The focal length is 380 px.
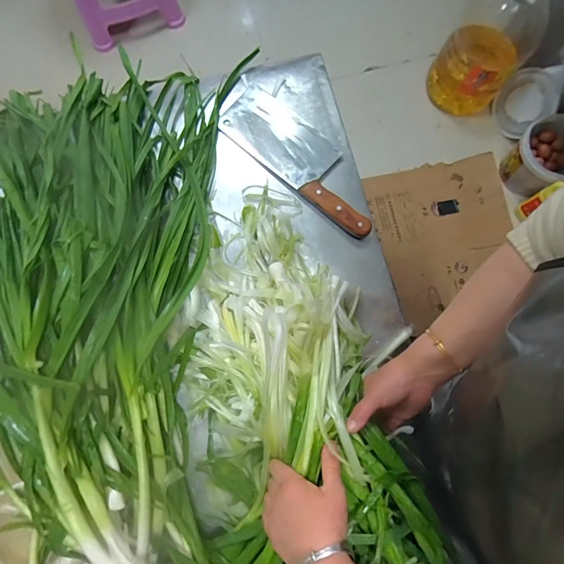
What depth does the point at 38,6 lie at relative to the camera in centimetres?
163.0

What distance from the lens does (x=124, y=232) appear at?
51.7 centimetres

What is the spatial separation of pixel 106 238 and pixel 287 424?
34.0 centimetres

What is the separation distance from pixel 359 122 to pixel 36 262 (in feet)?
4.106

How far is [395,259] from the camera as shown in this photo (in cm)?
142.4

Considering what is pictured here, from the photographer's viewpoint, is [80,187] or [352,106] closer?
[80,187]

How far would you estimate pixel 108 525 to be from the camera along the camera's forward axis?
1.440 feet

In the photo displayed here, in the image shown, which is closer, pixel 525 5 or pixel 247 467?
pixel 247 467

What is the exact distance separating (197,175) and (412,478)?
499mm

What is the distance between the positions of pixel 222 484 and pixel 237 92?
0.597m

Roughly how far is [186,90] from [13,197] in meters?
0.305

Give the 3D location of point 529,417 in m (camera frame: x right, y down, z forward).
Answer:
(0.155, 0.085, 0.239)

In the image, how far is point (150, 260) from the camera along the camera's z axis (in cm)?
53.8

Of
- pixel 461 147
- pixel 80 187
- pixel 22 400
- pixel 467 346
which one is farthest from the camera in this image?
pixel 461 147

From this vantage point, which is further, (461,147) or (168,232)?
(461,147)

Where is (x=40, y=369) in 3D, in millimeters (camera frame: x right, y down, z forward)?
(-296, 107, 465)

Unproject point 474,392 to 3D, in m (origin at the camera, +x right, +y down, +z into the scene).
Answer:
(0.179, 0.103, 0.353)

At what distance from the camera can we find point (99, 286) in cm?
48.9

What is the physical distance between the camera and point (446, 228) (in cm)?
143.2

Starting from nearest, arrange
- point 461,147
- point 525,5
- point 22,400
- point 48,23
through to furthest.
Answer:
point 22,400, point 525,5, point 461,147, point 48,23

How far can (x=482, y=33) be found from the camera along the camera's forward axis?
1411mm

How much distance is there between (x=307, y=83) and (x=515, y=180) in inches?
44.95

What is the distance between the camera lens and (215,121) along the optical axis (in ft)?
1.975
